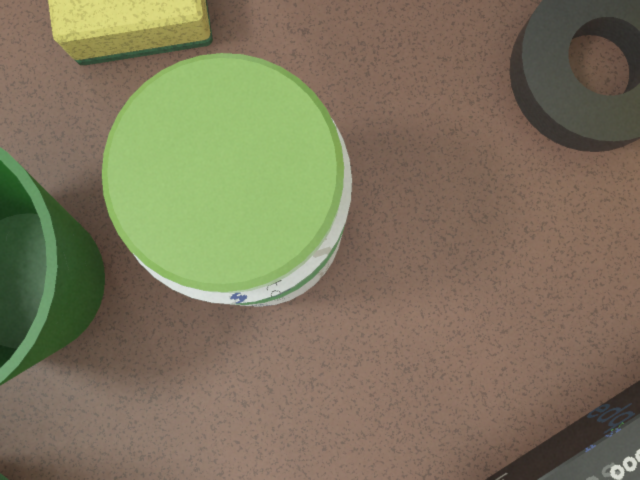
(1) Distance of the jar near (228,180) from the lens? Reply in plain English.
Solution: The photo places the jar near (228,180) at a depth of 18.4cm.
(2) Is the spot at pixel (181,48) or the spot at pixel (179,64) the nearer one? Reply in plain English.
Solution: Of the spot at pixel (181,48) and the spot at pixel (179,64), the camera is closer to the spot at pixel (179,64).
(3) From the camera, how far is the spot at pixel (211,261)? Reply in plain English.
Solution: From the lens, the spot at pixel (211,261) is about 18.2cm away.
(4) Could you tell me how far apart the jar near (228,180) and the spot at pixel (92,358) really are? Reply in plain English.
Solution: Measured point to point, the jar near (228,180) and the spot at pixel (92,358) are 14.2cm apart.
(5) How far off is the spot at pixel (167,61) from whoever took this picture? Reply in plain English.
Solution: Along the camera's viewing axis, the spot at pixel (167,61) is 30.4cm out.
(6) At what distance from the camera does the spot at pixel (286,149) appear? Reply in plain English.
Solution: Relative to the camera, the spot at pixel (286,149) sits at a depth of 18.5cm.
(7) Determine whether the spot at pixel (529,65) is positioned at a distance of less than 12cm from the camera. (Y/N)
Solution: N
